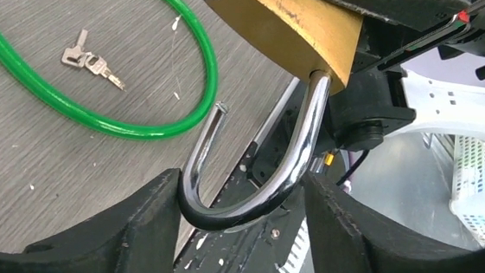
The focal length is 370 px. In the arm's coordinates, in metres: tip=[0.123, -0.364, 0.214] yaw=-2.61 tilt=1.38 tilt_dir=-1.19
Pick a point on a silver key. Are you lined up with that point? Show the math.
Silver key: pixel (94, 63)
Where the gripper would land if it went straight down: (241, 178)
Error right in the picture ≈ -0.027 m
Error up in the picture ≈ 0.152 m
Picture right, in the arm's axes = (cos(yaw), sin(yaw)) = (cos(-2.61), sin(-2.61)) = (-0.862, -0.507)
Picture up, in the arm's axes = (-sin(yaw), cos(yaw)) = (0.507, -0.862)
Move = error right × picture right + error up × picture up = -0.027 × (-0.862, -0.507) + 0.152 × (0.507, -0.862) = (0.100, -0.117) m
New position = tip + move = (0.123, -0.364) + (0.100, -0.117) = (0.223, -0.481) m
Distance to move = √(0.100² + (-0.117)²) = 0.154 m
Lined up (within 0.02 m)? 0.154 ≥ 0.02, so no
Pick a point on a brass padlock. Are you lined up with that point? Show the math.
Brass padlock: pixel (298, 29)
Where the gripper would land if it went straight down: (241, 178)
Error right in the picture ≈ -0.014 m, after correcting for the viewing angle (in raw pixels, the point is right of the landing spot)
Error up in the picture ≈ 0.035 m
Picture right, in the arm's axes = (cos(yaw), sin(yaw)) = (cos(-2.61), sin(-2.61)) = (-0.862, -0.507)
Picture up, in the arm's axes = (-sin(yaw), cos(yaw)) = (0.507, -0.862)
Move = error right × picture right + error up × picture up = -0.014 × (-0.862, -0.507) + 0.035 × (0.507, -0.862) = (0.030, -0.023) m
New position = tip + move = (0.123, -0.364) + (0.030, -0.023) = (0.153, -0.387) m
Distance to move = √(0.030² + (-0.023)²) = 0.038 m
Lined up (within 0.02 m)? 0.038 ≥ 0.02, so no
